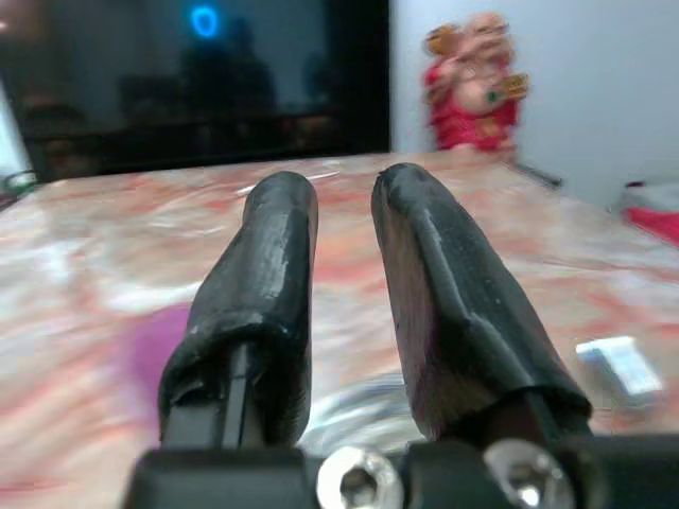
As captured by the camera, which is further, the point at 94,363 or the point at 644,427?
the point at 94,363

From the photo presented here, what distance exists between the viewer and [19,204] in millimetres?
796

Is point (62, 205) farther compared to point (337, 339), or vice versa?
point (62, 205)

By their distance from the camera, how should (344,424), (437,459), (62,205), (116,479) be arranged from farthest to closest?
(62,205), (116,479), (344,424), (437,459)

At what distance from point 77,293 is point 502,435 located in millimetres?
467

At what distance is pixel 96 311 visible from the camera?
40.0cm

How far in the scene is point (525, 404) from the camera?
0.218 feet

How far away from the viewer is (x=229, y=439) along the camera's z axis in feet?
0.213

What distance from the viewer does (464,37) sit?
120.6 cm

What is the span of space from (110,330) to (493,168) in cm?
70.7

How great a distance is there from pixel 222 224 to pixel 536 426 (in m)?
0.567

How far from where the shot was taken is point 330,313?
1.221 feet

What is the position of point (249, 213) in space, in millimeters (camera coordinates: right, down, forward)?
(-17, -7, 81)

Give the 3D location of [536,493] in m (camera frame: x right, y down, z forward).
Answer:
(0.025, 0.031, 0.055)

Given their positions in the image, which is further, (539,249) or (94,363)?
(539,249)

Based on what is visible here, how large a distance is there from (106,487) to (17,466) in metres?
0.062

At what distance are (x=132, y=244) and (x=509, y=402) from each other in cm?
56.1

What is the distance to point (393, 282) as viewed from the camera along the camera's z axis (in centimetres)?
8.9

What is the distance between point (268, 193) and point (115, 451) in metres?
0.244

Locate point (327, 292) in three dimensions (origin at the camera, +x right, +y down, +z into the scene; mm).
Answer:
(-12, 37, 404)

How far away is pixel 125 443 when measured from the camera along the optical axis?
0.259 metres

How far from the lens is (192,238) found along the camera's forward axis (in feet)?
1.816

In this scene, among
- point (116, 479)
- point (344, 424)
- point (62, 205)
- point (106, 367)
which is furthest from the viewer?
point (62, 205)
